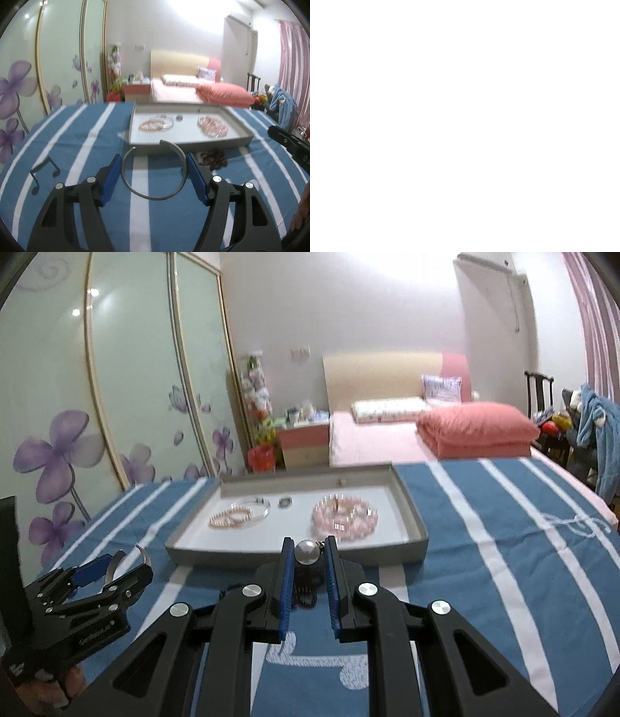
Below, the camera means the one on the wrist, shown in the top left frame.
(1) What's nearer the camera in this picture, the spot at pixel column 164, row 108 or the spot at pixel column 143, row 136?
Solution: The spot at pixel column 143, row 136
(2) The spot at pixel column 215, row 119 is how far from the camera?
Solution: 34.9 cm
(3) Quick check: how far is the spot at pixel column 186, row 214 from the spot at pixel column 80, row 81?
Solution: 161.5 cm
